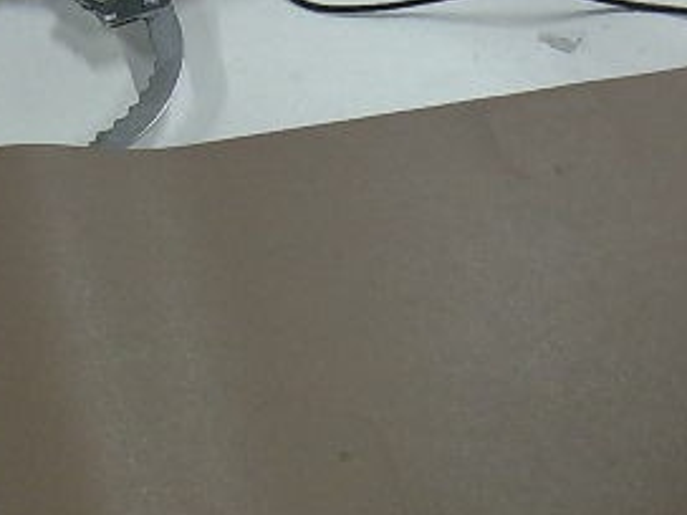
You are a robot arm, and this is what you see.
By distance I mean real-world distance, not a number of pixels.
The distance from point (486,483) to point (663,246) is 102 mm.
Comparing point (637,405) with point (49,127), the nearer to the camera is point (637,405).
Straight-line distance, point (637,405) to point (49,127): 292 mm.
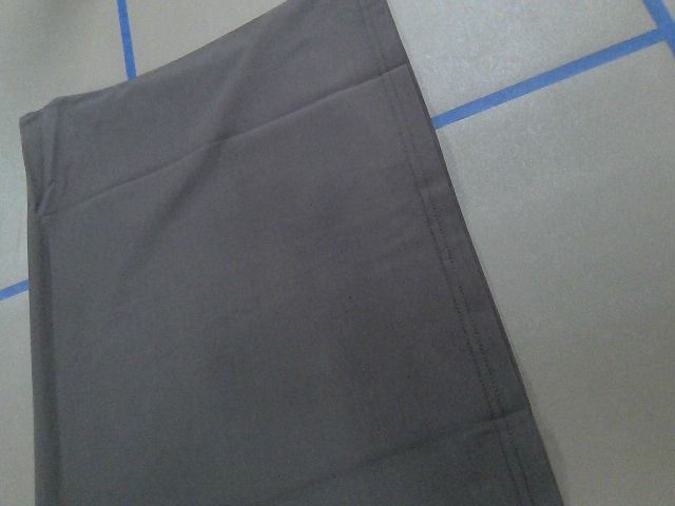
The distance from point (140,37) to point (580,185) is 406 mm.
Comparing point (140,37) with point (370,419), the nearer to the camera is point (370,419).
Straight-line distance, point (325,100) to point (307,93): 18 mm.
